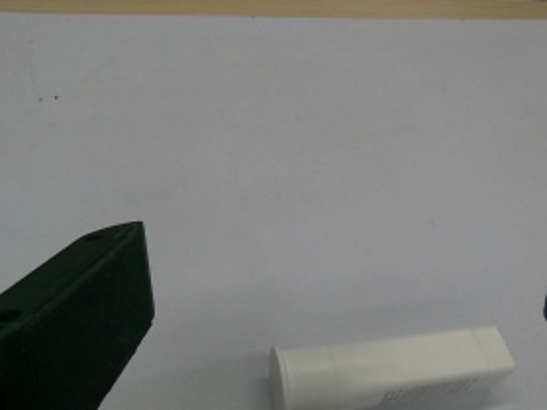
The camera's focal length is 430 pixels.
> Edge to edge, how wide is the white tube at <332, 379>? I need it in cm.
2.2
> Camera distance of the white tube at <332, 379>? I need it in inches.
5.6
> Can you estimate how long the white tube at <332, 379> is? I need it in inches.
3.6
